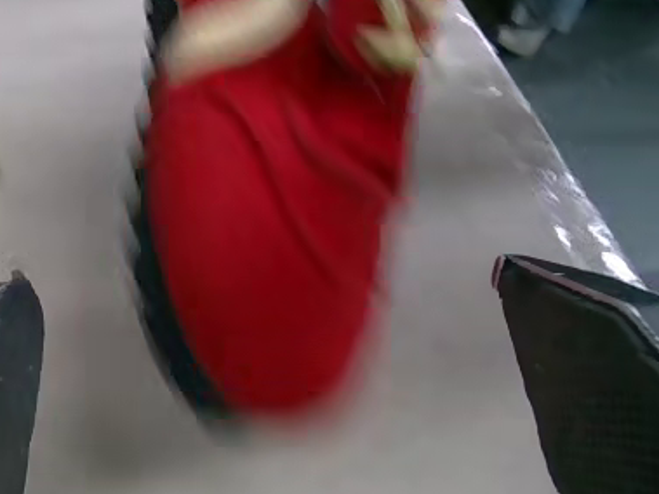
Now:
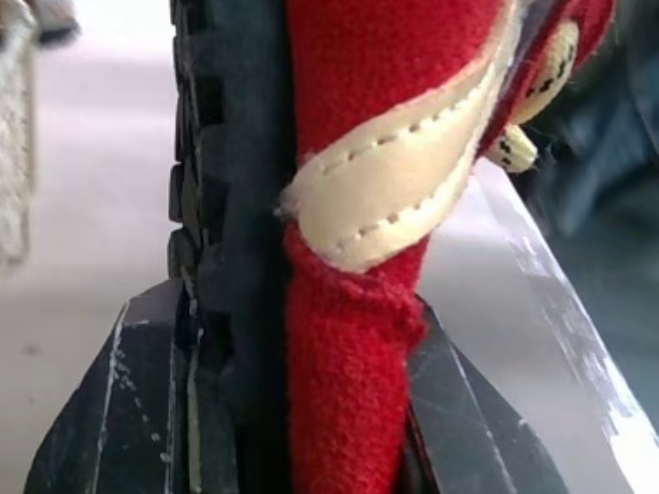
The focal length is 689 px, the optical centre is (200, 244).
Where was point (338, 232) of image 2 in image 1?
moved
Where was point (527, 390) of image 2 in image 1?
[487, 212]
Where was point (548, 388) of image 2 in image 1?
[508, 207]
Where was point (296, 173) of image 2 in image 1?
moved
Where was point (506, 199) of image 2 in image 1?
[460, 22]
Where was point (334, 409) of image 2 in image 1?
moved
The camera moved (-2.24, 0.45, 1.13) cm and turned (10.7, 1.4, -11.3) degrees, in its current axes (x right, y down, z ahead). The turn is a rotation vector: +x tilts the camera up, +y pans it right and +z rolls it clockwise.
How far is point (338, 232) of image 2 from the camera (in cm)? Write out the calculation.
Match in image 1: it moved, so can't triangulate
Depth ≈ 6.2 cm
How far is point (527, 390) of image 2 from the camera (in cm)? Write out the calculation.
Match in image 1: (487, 212)
Lens distortion: small
Corrected for the turn = (487, 212) rotated by (-10.7, -1.4, 11.3) degrees = (460, 396)
Shift in x = 460 - 527 = -67 px
Pixels from centre = 460 - 200 = 260 px
Depth = (focal length × move right - pixels from centre × move ahead) / shift = (689 × (-2.24) - 260 × 1.13) / (-67) = (-1543.36 - 293.8) / (-67) = -1837.16 / (-67) = 27.4 cm
